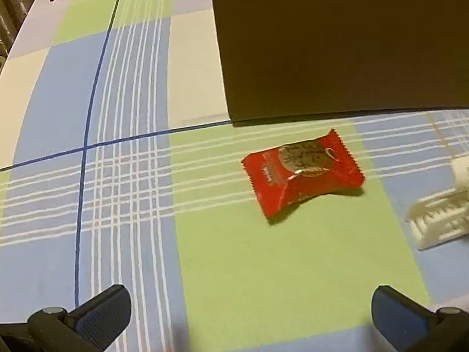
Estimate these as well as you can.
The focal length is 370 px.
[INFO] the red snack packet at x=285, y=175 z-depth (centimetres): 23.0
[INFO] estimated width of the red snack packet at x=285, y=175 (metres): 0.037
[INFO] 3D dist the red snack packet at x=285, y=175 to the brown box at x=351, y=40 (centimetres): 9.9
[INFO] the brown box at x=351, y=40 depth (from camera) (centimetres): 21.9
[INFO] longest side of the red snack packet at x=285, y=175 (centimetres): 7.0
